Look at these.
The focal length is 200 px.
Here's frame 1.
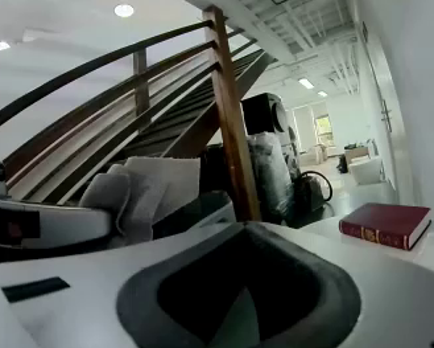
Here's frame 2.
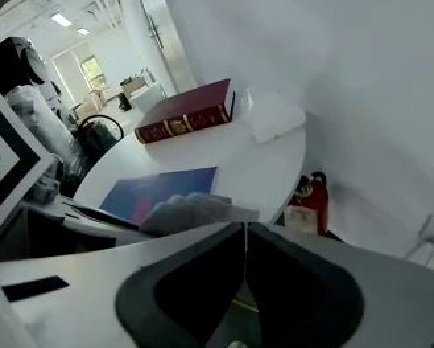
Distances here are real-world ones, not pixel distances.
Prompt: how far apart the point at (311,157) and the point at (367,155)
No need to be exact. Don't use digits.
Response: twenty centimetres

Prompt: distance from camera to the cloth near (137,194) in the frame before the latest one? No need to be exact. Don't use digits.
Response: nineteen centimetres

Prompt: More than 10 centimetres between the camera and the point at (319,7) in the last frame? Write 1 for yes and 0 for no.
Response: 1

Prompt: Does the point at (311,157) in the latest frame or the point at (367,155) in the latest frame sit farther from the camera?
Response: the point at (311,157) in the latest frame

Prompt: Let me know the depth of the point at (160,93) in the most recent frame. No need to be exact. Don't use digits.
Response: three hundred sixty-six centimetres

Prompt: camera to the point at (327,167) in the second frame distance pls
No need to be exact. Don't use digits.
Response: fifty-one centimetres

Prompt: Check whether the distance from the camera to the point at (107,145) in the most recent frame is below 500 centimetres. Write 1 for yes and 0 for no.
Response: 1

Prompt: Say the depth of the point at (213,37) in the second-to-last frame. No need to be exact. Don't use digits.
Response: one hundred fifty-three centimetres

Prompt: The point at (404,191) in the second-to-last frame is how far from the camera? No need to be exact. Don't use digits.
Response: one hundred twenty-eight centimetres

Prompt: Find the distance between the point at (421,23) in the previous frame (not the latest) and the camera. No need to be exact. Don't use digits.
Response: twenty-nine centimetres

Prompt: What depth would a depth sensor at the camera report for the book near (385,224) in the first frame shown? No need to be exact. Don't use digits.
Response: forty-three centimetres

